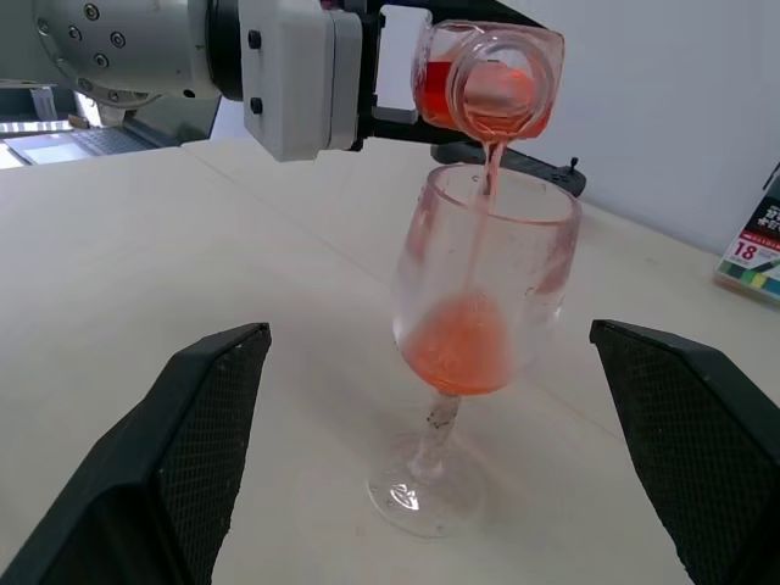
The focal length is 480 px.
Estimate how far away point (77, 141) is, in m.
1.030
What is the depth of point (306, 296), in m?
0.401
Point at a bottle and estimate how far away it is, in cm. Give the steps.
Position in the image: (496, 100)
Endpoints: (412, 71), (556, 91)
Size in the image = √((556 - 412)² + (91 - 71)²) = 145 px
Real size ≈ 5.1 cm
Depth = focal length · real size / size in the image = 480 · 5.1 / 145 = 16.9 cm
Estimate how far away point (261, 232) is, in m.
0.485
